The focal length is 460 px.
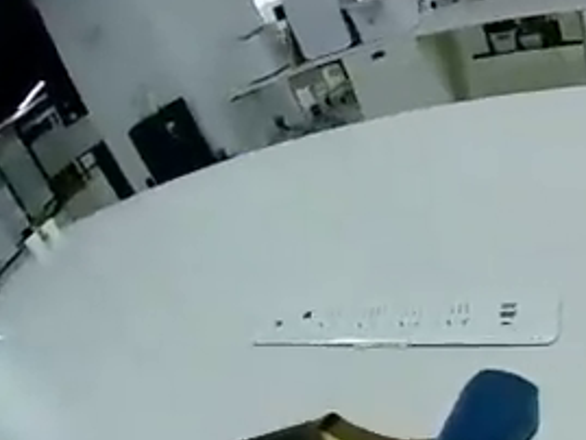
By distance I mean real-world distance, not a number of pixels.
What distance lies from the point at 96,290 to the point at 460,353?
765 mm

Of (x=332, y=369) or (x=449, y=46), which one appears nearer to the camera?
(x=332, y=369)

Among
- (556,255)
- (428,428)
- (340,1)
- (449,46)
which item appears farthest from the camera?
(449,46)

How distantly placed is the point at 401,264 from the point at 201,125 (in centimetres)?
233.3

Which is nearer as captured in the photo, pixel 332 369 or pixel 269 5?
pixel 332 369

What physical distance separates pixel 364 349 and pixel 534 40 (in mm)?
4416

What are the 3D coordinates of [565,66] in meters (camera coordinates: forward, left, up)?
(3.130, -2.098, 1.375)

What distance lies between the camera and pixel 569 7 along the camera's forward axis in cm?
158.1

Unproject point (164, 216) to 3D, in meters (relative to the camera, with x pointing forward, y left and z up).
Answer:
(1.048, 0.302, 0.016)

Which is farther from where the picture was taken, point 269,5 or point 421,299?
point 269,5

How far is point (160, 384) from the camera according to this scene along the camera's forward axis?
487 millimetres

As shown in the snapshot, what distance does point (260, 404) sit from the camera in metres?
0.383

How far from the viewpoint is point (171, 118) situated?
2529 millimetres

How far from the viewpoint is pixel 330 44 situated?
86.28 inches

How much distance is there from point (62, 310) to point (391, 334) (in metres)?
0.790

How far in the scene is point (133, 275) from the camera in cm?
82.3

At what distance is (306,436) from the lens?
0.319 meters

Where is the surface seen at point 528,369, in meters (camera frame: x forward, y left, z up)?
(0.284, -0.168, -0.105)

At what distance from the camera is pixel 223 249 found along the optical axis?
71.6 centimetres

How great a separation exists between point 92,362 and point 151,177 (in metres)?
2.435

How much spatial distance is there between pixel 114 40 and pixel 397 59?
1682 mm

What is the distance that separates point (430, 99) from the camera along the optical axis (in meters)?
2.103

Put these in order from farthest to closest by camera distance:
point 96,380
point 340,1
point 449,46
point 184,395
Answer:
point 449,46 → point 340,1 → point 96,380 → point 184,395
